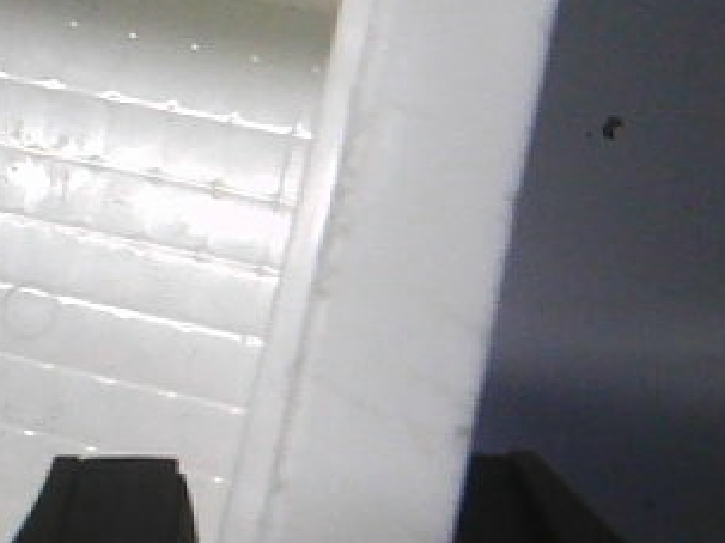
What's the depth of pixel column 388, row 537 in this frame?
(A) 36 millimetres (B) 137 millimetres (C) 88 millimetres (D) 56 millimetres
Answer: C
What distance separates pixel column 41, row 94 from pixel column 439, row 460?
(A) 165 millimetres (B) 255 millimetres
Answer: B
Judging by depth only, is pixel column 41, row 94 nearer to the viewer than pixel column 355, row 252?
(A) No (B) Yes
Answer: A
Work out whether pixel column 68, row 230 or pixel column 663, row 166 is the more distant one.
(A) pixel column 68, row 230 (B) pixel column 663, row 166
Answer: B
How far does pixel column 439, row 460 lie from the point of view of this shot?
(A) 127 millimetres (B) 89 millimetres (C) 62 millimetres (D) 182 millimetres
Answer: B
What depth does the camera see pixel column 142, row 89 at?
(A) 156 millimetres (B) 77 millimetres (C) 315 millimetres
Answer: C
